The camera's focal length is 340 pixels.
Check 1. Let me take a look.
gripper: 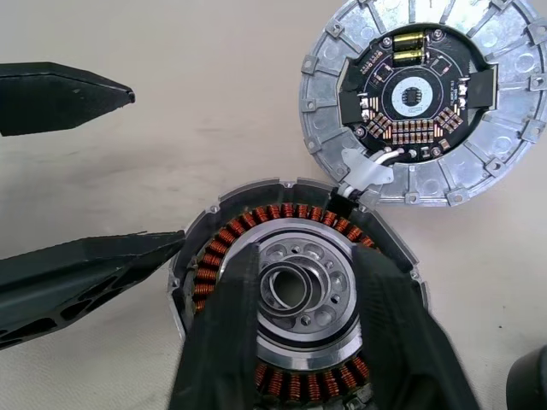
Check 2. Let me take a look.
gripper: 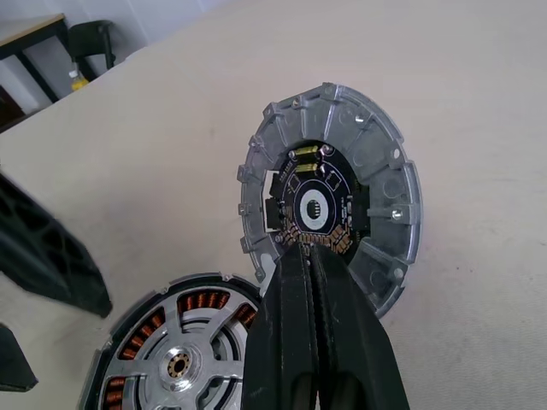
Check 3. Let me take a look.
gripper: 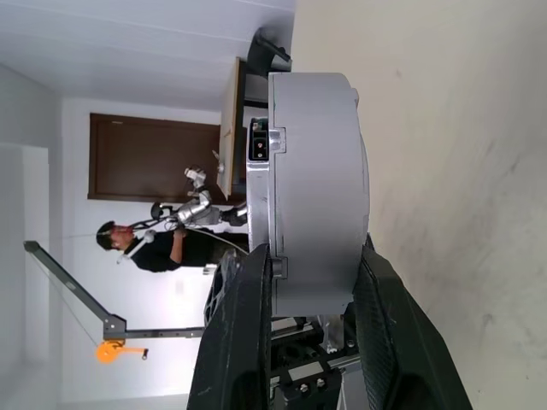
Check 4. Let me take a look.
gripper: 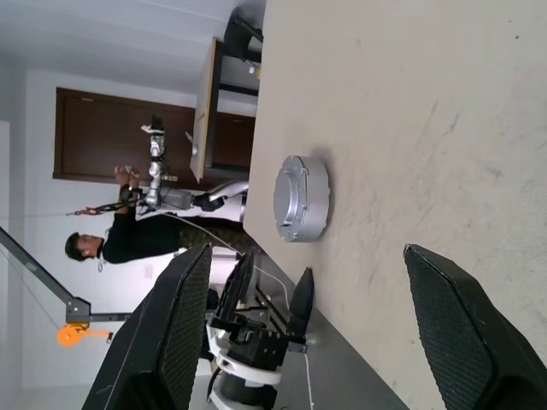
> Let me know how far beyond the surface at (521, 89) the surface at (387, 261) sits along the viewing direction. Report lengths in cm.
Around 8.7 cm.
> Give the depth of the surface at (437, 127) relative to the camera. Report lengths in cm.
Around 20.4 cm.
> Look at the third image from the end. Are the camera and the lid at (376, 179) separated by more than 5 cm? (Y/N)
Y.
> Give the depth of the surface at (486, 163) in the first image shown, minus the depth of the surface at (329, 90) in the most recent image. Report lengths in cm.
-22.4 cm.
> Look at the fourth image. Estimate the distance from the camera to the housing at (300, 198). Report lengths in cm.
Around 33.2 cm.
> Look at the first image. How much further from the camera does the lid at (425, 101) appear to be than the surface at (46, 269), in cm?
Around 5.0 cm.
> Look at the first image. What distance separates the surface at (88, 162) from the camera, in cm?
Around 17.5 cm.
